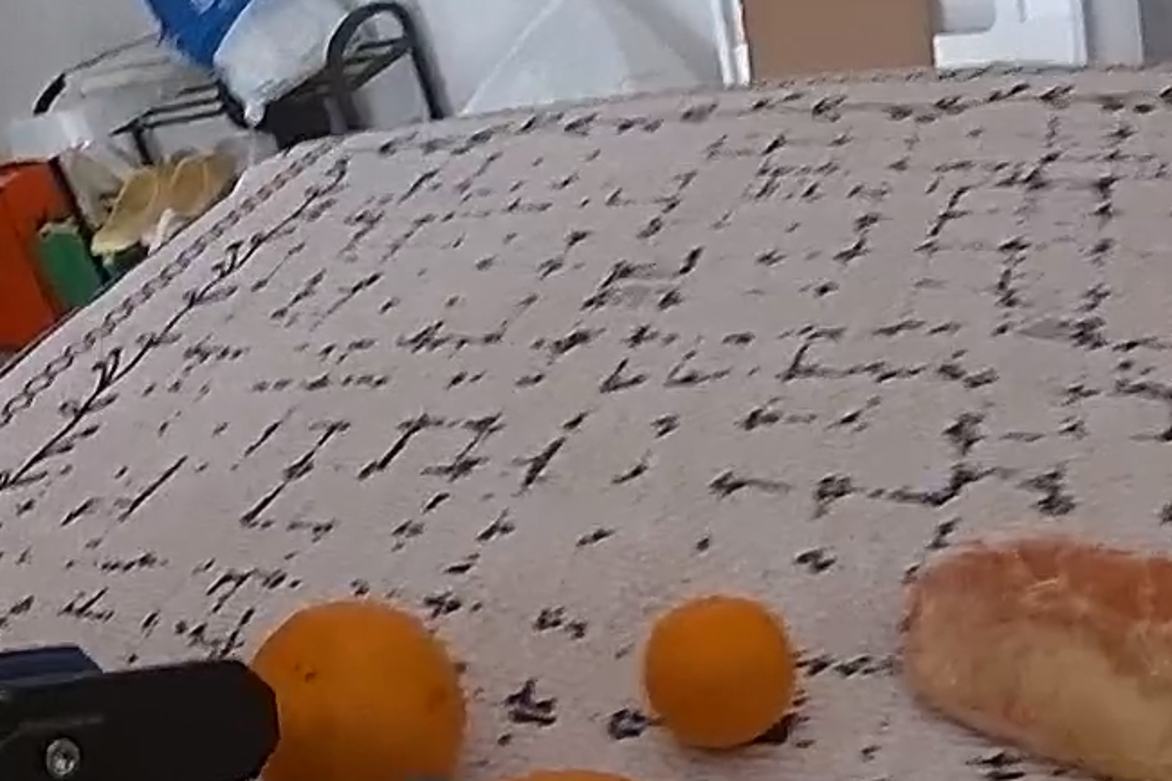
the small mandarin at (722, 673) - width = 0.025 meters
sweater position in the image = not in the image
